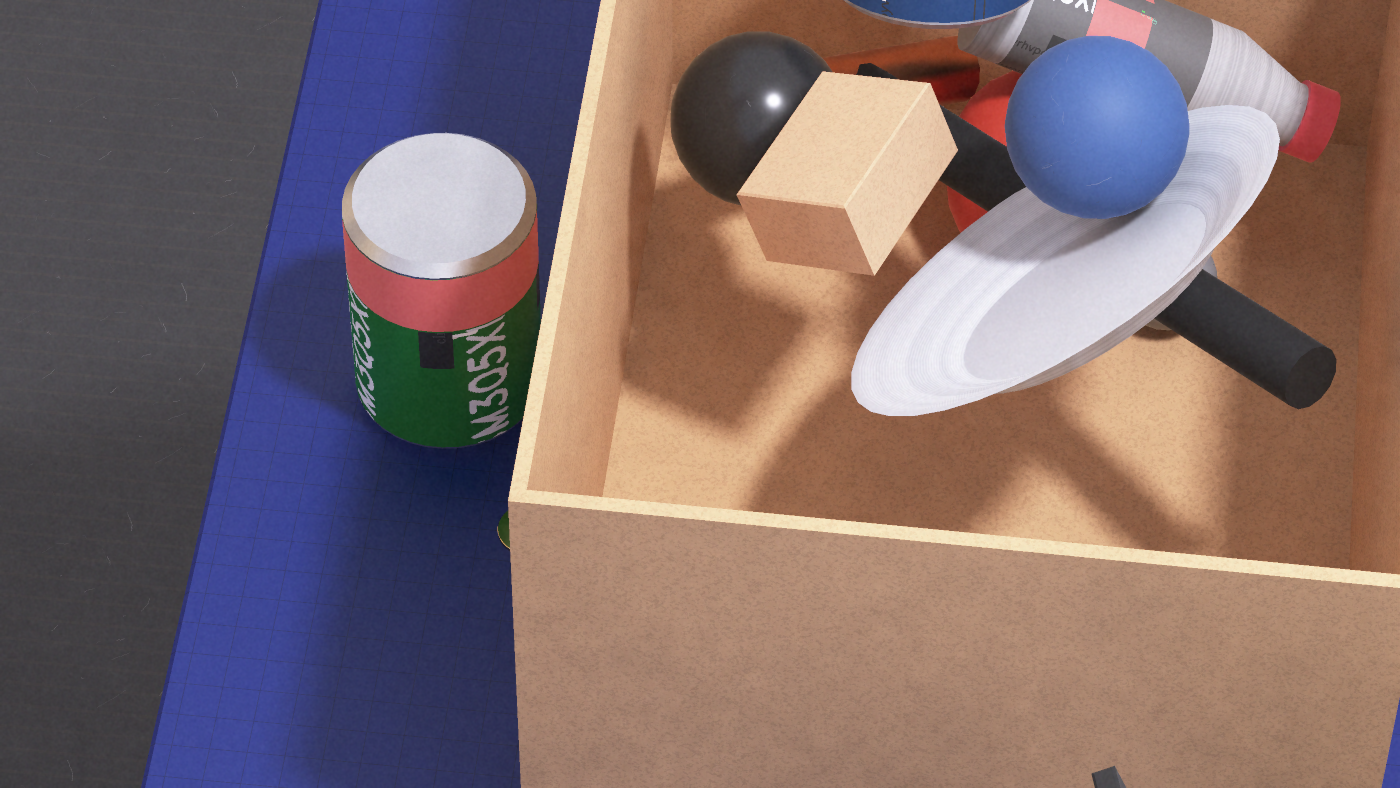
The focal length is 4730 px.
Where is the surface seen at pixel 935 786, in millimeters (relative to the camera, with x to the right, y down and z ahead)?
(82, 137, 1658)

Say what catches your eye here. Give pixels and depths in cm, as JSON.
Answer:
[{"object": "can", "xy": [442, 288], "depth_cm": 177.7}, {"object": "plate", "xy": [1058, 279], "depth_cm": 172.5}]

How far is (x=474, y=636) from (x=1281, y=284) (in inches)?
14.36

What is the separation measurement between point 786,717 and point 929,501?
220 mm

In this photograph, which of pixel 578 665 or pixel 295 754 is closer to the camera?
pixel 578 665

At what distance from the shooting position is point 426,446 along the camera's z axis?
185.2cm

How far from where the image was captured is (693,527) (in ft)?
5.12

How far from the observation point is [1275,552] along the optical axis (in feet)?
5.98

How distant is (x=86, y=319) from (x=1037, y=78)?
1.11 m

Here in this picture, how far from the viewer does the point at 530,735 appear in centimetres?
166.4

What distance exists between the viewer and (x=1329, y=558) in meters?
1.82

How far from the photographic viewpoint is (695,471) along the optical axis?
184.6 cm

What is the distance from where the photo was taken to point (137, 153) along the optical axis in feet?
9.15

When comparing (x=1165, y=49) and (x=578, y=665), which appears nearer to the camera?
(x=578, y=665)

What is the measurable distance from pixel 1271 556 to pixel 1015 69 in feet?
0.70

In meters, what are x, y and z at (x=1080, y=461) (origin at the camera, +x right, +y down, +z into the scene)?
(0.149, 0.026, 1.850)

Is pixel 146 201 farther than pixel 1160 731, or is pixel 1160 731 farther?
pixel 146 201

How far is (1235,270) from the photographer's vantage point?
1913 mm
